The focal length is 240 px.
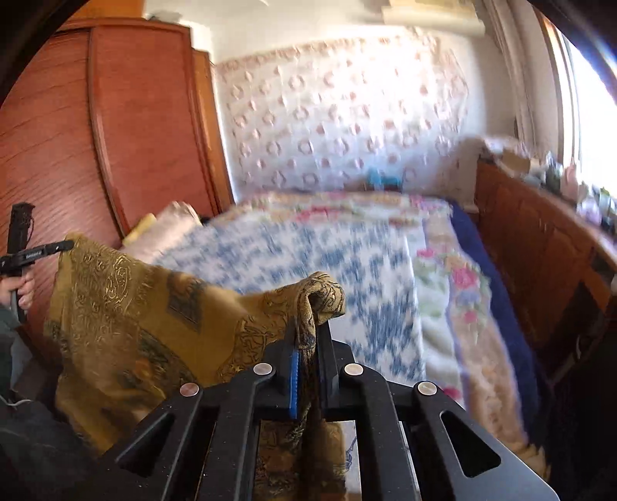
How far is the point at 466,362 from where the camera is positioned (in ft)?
1.359

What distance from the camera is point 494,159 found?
3.881 ft

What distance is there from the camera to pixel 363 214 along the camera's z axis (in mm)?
1150

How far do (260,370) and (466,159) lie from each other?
2127 mm

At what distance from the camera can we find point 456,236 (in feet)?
2.947

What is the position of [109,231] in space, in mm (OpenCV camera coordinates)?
(-835, -139, 749)

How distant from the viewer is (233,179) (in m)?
2.205

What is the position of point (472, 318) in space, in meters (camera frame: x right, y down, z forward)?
(0.446, 0.146, 0.517)

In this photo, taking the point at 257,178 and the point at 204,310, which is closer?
the point at 204,310

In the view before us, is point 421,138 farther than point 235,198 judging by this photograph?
No

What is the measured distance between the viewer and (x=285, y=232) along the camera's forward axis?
18.51 inches

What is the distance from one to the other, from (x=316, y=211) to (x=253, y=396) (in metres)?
1.220

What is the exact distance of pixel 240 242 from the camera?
461 millimetres

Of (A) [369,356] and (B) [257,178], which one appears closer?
(A) [369,356]

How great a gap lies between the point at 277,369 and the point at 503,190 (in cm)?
172.9

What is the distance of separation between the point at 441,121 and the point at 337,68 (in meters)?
0.921

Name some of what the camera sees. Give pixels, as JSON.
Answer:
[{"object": "cloth", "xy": [127, 305]}]

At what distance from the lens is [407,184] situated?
178.7 centimetres
